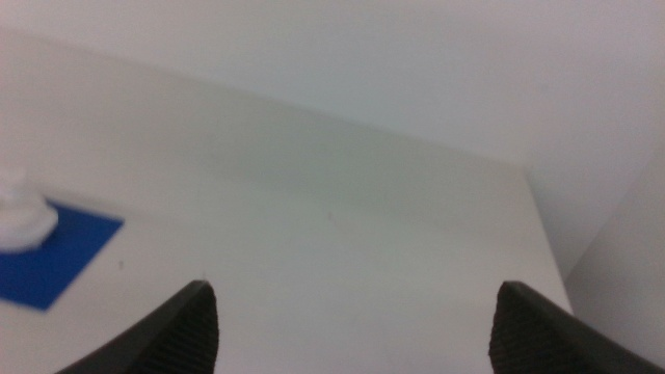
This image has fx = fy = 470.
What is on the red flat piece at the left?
The flat piece at the left is blue, not red, and a white object that is partly cut off lies on it.

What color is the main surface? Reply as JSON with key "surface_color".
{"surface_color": "white"}

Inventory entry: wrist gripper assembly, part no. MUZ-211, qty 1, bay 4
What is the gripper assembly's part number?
The gripper assembly's part number is MUZ-211.

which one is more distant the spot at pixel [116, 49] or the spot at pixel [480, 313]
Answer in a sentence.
The spot at pixel [116, 49], it's more distant.

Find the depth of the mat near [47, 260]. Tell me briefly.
34.1cm or so.

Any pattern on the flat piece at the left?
No, plain solid color

